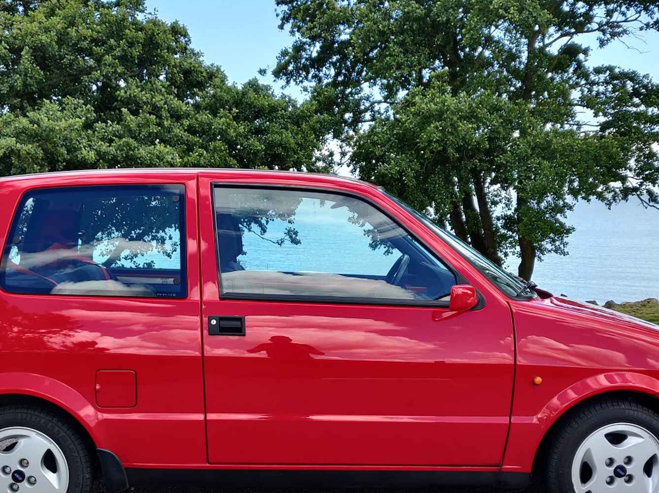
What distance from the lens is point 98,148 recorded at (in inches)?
501

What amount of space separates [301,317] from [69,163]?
33.7ft

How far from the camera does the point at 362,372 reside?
3558 mm

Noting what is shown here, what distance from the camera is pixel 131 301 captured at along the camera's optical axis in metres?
3.62

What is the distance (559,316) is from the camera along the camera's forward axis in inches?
145

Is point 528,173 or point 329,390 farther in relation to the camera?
point 528,173

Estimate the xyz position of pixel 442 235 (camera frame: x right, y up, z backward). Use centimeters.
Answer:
(58, 6, -379)

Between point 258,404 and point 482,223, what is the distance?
58.2 feet

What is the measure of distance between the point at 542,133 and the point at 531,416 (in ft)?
41.0

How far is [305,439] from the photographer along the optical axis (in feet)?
11.8

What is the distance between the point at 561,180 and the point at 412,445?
12.5 metres

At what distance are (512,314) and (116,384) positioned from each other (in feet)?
6.36

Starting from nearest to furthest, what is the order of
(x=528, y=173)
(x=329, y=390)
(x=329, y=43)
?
(x=329, y=390)
(x=528, y=173)
(x=329, y=43)

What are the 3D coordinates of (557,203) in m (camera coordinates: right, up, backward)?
(4.91, 0.93, -15.97)

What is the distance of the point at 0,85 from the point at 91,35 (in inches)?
87.2

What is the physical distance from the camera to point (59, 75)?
1468cm

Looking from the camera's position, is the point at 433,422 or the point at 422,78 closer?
the point at 433,422

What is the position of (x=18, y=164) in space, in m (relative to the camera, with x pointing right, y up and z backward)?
(-5.00, 1.33, -11.94)

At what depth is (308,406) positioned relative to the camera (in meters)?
3.56

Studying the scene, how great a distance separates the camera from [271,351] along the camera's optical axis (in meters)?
3.53

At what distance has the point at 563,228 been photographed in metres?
16.9

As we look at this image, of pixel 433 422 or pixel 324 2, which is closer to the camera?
pixel 433 422

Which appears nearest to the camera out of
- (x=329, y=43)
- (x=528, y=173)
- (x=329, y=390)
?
(x=329, y=390)
